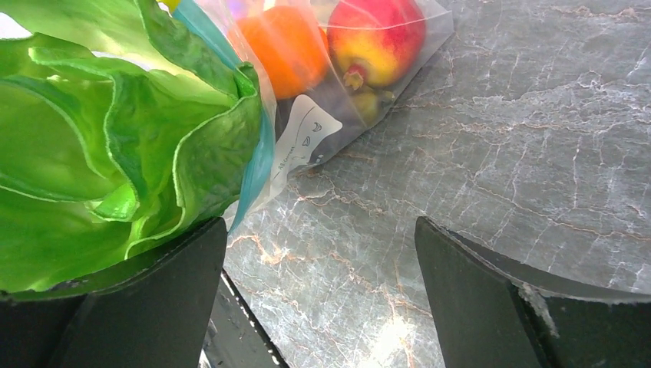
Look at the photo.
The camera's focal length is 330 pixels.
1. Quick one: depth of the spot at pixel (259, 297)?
about 30.1 centimetres
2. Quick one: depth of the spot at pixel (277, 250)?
about 30.6 centimetres
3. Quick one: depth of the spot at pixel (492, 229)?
about 20.2 centimetres
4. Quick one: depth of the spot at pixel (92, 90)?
about 10.5 centimetres
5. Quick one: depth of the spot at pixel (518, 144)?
about 20.8 centimetres
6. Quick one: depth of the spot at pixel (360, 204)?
about 26.6 centimetres
